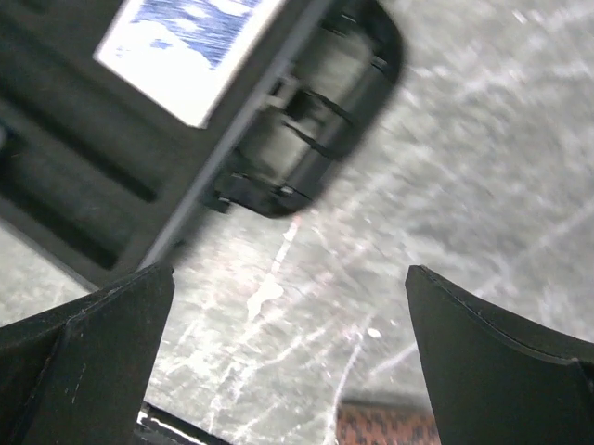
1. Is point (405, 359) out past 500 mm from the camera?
no
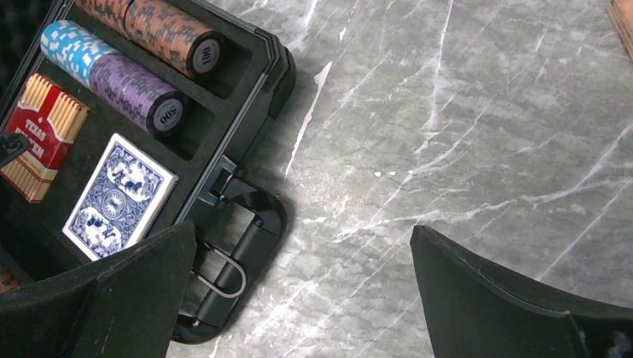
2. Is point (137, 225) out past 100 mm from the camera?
yes
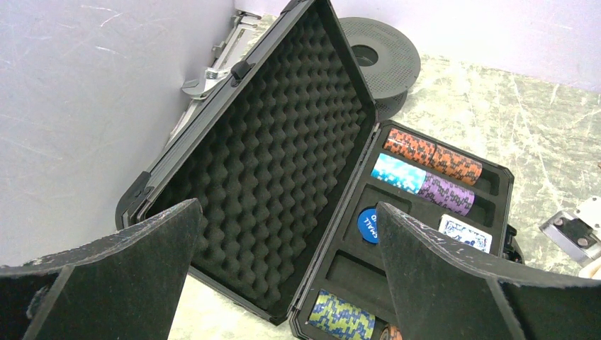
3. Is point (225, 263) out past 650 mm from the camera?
no
